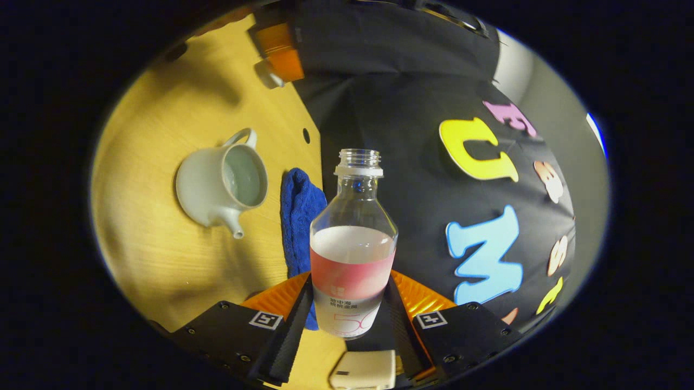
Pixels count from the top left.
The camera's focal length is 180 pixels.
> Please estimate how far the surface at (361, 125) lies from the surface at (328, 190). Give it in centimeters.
32 centimeters.
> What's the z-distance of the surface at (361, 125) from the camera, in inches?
25 inches.
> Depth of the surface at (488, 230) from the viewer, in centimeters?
40 centimeters.
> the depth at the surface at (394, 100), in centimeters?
66 centimeters.
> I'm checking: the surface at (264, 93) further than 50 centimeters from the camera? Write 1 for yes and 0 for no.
0
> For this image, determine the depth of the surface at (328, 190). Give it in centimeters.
58 centimeters.
